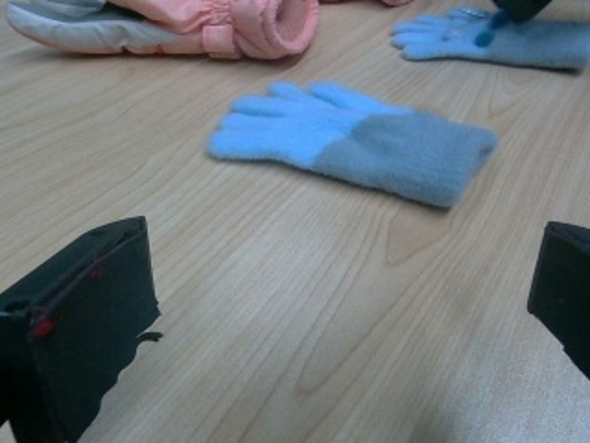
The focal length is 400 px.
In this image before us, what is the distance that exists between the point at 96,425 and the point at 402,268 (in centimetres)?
11.2

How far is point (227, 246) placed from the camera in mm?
162

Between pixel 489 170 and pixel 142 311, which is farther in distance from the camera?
pixel 489 170

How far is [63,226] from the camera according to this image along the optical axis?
17.3 centimetres

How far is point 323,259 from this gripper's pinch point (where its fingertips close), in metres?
0.043

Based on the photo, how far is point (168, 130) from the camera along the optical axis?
0.732 feet

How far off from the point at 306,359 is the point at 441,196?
0.088m

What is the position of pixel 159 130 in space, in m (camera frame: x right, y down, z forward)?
(-0.075, -0.051, 0.223)

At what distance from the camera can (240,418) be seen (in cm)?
11.6

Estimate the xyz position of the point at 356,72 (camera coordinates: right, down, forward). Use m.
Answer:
(0.041, -0.098, 0.264)

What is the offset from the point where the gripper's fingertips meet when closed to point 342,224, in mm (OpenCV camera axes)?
(8, -6, 56)

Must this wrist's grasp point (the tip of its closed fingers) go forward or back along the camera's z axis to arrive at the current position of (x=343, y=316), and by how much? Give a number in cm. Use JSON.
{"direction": "forward", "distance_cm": 2.5}

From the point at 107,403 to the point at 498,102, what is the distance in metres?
0.244

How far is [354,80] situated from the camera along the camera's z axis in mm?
257

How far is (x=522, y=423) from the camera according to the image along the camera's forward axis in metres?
0.112

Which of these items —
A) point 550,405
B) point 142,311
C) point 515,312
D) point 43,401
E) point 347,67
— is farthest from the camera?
point 347,67

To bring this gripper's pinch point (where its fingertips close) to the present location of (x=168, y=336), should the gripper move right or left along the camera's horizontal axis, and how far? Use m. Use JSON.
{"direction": "left", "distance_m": 0.055}

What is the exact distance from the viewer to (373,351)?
5.07 inches

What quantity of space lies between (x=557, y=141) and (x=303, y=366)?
7.04 inches

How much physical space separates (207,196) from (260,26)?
0.122 metres

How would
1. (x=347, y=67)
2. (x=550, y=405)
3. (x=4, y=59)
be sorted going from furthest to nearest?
(x=4, y=59)
(x=347, y=67)
(x=550, y=405)

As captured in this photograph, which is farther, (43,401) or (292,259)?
(292,259)

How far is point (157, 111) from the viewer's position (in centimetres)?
23.7

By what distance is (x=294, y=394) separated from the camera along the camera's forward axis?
12.0 cm

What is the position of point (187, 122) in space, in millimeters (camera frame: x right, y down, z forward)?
(-61, -56, 227)

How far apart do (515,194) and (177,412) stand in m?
0.162

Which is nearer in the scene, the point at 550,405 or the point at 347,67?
the point at 550,405
